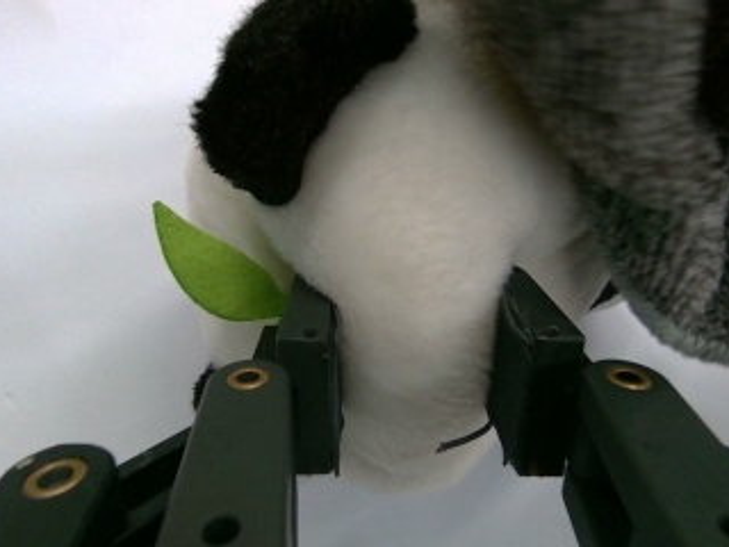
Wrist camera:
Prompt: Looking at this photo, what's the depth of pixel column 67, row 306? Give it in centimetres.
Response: about 16.1 centimetres

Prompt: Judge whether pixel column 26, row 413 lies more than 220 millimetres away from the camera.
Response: no

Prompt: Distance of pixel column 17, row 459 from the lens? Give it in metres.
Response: about 0.131 metres

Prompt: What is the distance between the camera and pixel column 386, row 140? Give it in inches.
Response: about 4.0 inches

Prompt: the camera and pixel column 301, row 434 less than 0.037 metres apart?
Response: no

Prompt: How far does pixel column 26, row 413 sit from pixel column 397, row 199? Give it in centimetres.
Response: about 12.5 centimetres

